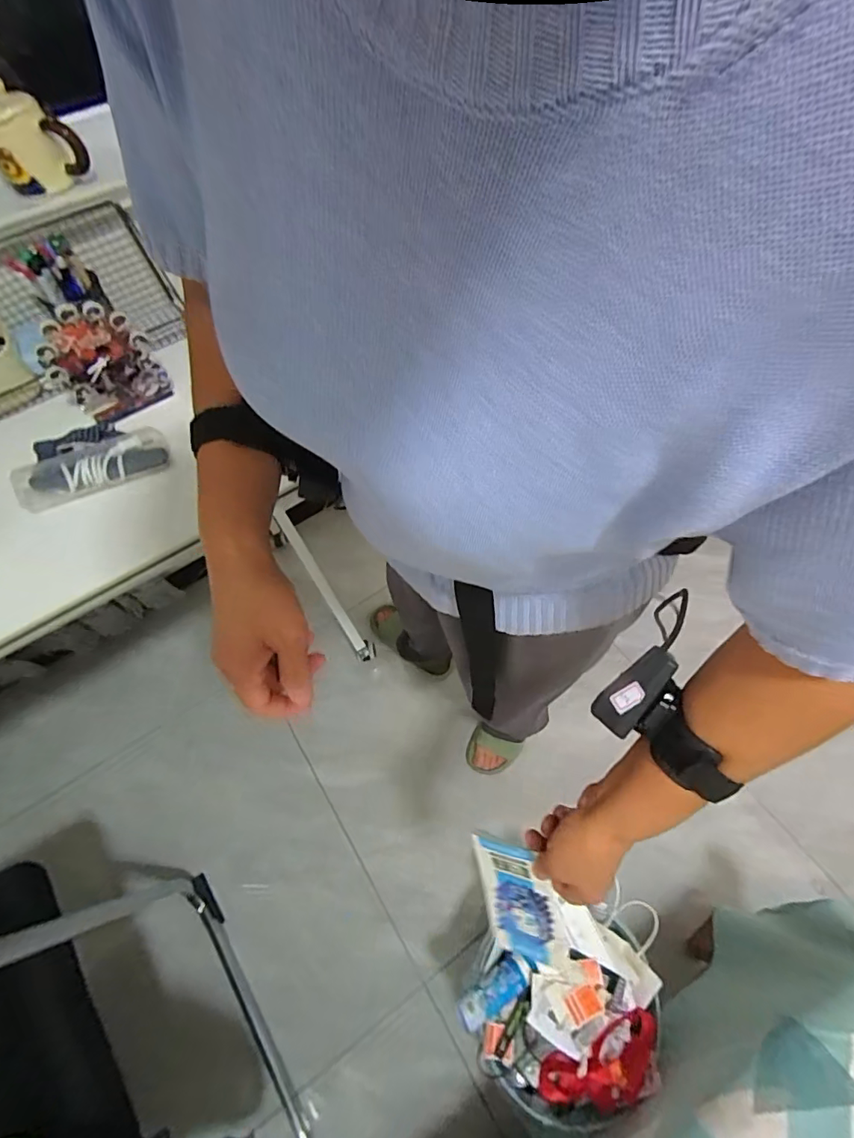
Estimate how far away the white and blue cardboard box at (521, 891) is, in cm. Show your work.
Endpoints: (504, 841), (531, 964)
Physical span: about 12.0 cm
Span in the image = sqrt((531 - 504)^2 + (964 - 841)^2) = 126 px
Focal length: about 490 px
Depth = focal length * physical span / span in the image = 490 * 12.0 / 126 = 46.7 cm
